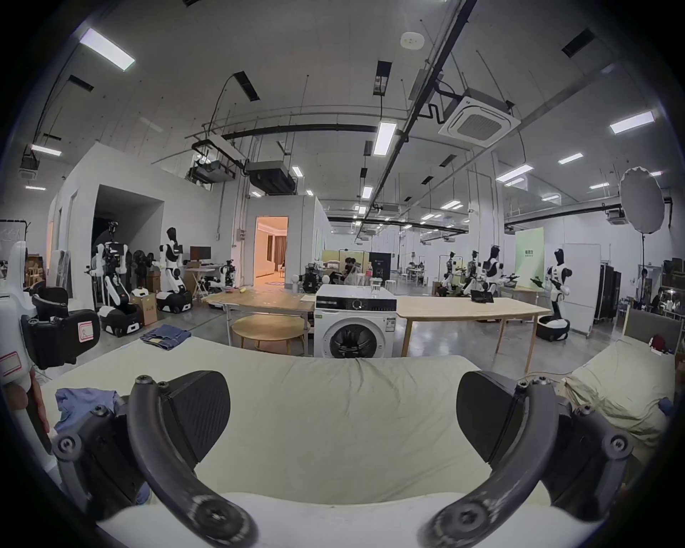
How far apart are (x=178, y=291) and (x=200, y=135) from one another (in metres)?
4.221

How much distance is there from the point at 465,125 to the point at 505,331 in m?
3.583

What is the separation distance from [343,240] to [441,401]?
26.615ft

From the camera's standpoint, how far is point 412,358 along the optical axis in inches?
41.03

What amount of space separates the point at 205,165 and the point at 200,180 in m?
0.833

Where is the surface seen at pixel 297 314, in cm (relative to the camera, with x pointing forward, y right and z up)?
(143.8, -32.9, -29.2)

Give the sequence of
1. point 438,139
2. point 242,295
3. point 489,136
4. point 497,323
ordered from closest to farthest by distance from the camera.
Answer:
point 242,295, point 489,136, point 497,323, point 438,139

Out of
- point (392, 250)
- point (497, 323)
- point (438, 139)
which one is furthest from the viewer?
point (392, 250)

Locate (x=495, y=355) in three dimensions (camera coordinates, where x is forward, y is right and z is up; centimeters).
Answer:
(203.3, 201.7, -107.6)

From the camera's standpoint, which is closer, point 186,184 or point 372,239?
point 186,184

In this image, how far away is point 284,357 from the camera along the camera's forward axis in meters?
1.022

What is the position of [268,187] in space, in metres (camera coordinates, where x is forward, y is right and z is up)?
(5.490, -2.225, 2.615)

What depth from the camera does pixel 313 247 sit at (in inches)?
257.38

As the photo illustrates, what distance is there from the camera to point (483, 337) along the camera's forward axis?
274.3 cm

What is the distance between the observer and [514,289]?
10.915 ft

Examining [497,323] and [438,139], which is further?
[438,139]

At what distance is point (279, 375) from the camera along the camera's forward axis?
0.822 metres

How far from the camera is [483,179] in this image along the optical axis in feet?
17.255

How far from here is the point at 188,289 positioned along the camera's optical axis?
389.0 cm

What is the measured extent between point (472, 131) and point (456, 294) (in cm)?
432.0

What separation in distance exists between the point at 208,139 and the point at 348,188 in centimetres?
662.4

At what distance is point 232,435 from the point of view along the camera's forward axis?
1.380 feet

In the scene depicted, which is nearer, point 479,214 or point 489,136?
point 489,136
